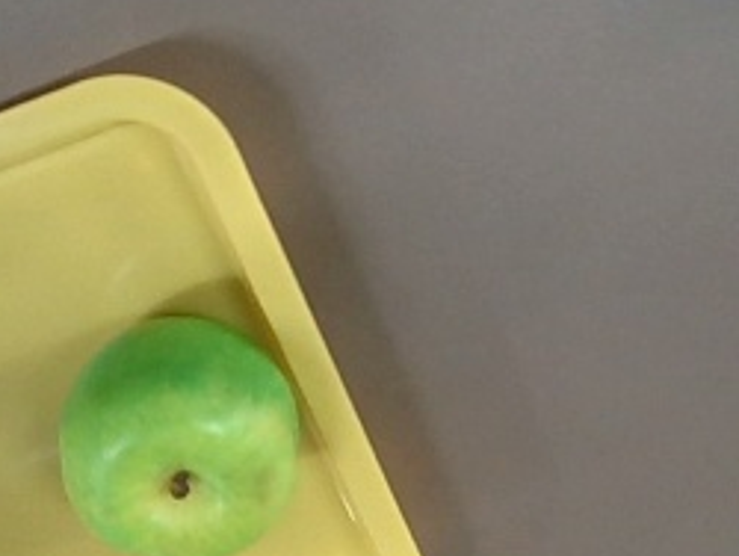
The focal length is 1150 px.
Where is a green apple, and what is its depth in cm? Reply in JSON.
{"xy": [181, 415], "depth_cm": 35.7}
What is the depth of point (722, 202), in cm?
40.3
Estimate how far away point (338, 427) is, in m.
0.405
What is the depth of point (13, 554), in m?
0.462
